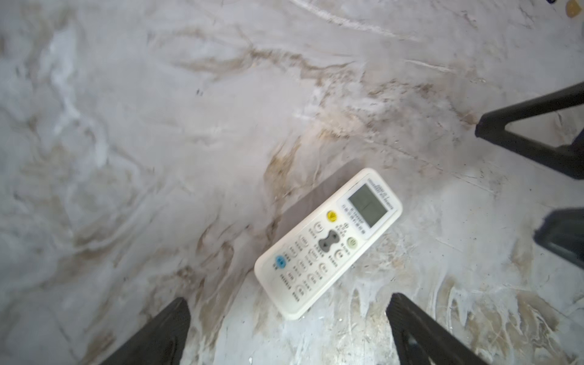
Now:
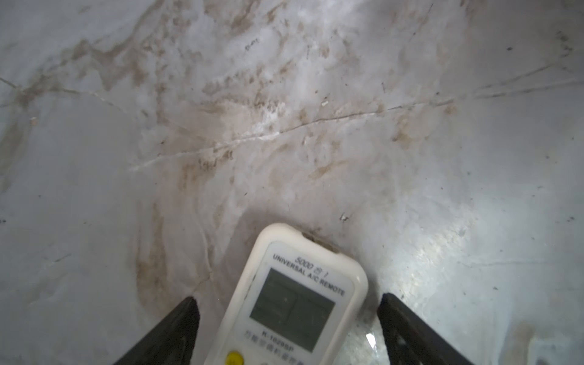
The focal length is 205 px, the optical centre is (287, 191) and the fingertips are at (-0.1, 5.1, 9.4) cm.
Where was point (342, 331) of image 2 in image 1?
[387, 225]
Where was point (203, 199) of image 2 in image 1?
[326, 147]
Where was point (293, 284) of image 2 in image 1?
[371, 195]
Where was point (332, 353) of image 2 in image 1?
[379, 233]
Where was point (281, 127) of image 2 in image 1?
[374, 140]
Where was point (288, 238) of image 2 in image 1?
[376, 176]
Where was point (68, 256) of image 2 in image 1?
[231, 132]
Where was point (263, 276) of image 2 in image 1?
[360, 185]
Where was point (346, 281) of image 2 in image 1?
[395, 204]
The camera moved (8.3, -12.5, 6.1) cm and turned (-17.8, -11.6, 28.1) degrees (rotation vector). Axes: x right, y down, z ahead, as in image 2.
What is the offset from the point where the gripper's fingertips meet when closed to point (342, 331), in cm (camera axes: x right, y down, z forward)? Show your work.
Match in image 1: (387, 225)
Lens distortion: small
With the camera's turn undone = (387, 225) rotated by (17.8, 11.6, -28.1) degrees = (437, 91)
Shift in y = 91 − 331 = -240 px
Pixels from centre = 91 − 191 = -100 px
Depth = (focal length × move down − pixels from centre × move ahead) / shift = (205 × (-12.5) − (-100) × 6.1) / (-240) = (-2562.5 − (-610)) / (-240) = -1952.5 / (-240) = 8.1 cm
Right of the camera ≈ 2.2 cm
Down from the camera ≈ 5.2 cm
From the fingertips = (right, down, depth) − fingertips = (2.2, 5.2, 8.1) − (-0.1, 5.1, 9.4) = (2.3, 0.1, -1.3) cm
Between the fingers? maybe
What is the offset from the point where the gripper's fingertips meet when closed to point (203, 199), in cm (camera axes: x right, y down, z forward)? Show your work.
Match in image 1: (326, 147)
Lens distortion: small
With the camera's turn undone = (326, 147) rotated by (17.8, 11.6, -28.1) degrees = (330, 43)
Shift in y = 43 − 199 = -156 px
Pixels from centre = 43 − 191 = -148 px
Depth = (focal length × move down − pixels from centre × move ahead) / shift = (205 × (-12.5) − (-148) × 6.1) / (-156) = (-2562.5 − (-902.8)) / (-156) = -1659.7 / (-156) = 10.6 cm
Right of the camera = (x − centre x) × depth / focal length = (203 − 287) × 10.6 / 205 = -4.3 cm
Down from the camera = (y − centre y) × depth / focal length = (199 − 191) × 10.6 / 205 = 0.4 cm
From the fingertips = (right, down, depth) − fingertips = (-4.3, 0.4, 10.6) − (-0.1, 5.1, 9.4) = (-4.2, -4.7, 1.2) cm
Between the fingers? no
